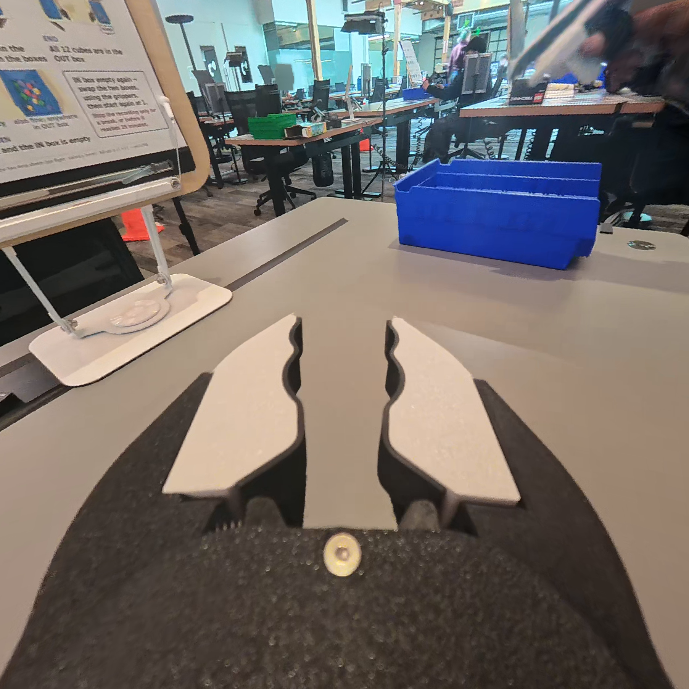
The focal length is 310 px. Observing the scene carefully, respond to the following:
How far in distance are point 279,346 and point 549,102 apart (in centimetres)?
189.2

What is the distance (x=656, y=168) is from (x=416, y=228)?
1782 millimetres

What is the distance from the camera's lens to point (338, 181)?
3974 millimetres

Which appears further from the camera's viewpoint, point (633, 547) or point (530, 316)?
point (530, 316)

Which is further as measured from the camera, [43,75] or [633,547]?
[43,75]

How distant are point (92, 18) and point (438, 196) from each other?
0.432 meters

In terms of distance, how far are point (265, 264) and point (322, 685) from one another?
1.806ft

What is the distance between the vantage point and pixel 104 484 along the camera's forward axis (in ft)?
0.205

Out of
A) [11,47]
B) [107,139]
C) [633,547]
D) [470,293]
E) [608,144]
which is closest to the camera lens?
[633,547]

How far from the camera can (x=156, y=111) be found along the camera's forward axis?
1.152 feet

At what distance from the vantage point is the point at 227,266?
1.805ft

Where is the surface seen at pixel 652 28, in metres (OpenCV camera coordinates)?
(0.313, -0.322, 0.310)

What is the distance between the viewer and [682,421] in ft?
0.829

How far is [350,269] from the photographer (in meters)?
0.504

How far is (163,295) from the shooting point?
1.531 ft

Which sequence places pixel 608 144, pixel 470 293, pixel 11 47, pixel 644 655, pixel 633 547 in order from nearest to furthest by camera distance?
pixel 644 655 < pixel 633 547 < pixel 11 47 < pixel 470 293 < pixel 608 144

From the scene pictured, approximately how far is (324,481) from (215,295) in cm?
34.0

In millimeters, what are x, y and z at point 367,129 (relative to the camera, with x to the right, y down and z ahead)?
(209, -1958, 2778)

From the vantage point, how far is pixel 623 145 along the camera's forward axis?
1.479m

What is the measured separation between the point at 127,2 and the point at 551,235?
1.842 feet

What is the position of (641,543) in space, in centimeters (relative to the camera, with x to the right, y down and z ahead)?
(18.5, 12.3, 19.2)

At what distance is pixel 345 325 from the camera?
38.7 cm

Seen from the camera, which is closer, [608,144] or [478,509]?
[478,509]
